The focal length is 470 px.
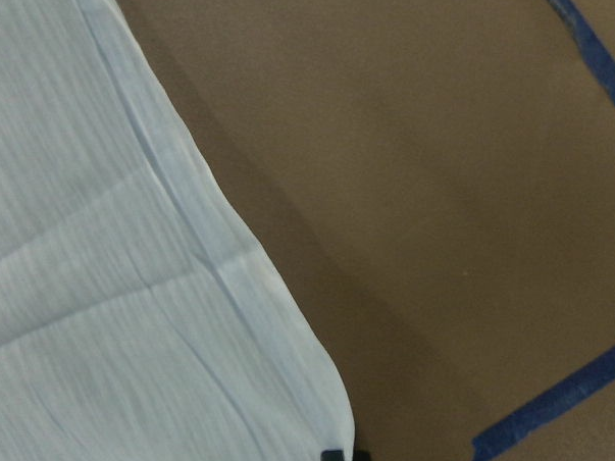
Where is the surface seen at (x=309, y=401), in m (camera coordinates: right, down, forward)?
(0.001, 0.062, 0.173)

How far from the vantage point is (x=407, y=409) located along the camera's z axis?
176mm

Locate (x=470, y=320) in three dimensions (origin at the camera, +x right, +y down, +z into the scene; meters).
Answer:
(0.061, 0.034, 0.177)

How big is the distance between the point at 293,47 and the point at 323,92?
22 mm

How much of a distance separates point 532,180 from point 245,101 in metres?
0.115

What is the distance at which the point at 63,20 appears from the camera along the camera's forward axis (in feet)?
0.615

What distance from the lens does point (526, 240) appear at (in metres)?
0.178

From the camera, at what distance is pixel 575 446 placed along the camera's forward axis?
173 millimetres

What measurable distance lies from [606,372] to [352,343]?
0.308 feet

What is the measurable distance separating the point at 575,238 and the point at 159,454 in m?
0.176

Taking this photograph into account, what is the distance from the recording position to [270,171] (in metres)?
0.183

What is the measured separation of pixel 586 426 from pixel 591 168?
0.096 m

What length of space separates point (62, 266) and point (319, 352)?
10.4 centimetres

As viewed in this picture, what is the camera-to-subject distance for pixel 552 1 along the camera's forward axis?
7.19 inches

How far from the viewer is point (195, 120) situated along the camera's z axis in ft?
0.608

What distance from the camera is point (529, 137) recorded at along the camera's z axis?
180 mm

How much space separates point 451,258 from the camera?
0.587 feet

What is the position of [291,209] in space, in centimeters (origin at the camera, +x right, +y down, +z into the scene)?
(-0.6, -0.8, 18.2)
